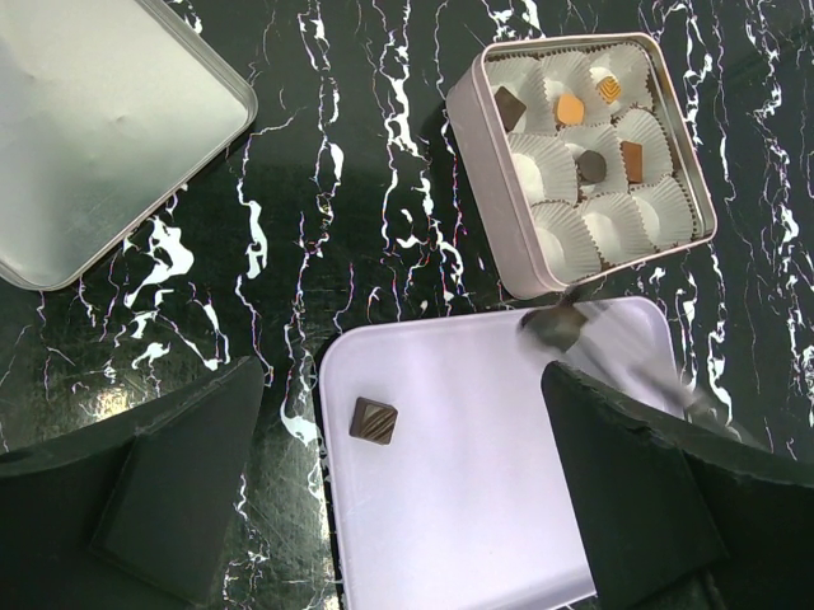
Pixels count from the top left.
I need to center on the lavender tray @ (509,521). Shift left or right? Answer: Right.
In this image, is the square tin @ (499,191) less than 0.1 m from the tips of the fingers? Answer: No.
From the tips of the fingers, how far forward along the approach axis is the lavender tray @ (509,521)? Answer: 0.04 m.
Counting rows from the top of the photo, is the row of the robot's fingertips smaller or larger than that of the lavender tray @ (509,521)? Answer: Smaller.
